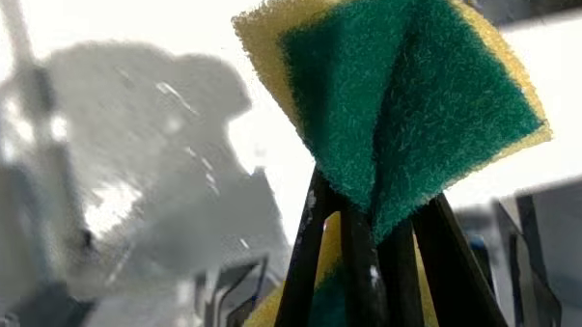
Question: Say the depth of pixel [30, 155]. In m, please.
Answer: Approx. 0.311 metres

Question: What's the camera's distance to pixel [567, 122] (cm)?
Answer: Approx. 39.6 centimetres

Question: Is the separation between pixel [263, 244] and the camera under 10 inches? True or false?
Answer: False

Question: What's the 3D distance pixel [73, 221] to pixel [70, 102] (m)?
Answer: Approx. 0.063 metres

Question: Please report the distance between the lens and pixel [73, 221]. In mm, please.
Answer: Approx. 342 millimetres

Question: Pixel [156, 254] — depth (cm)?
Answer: Approx. 35.3 centimetres

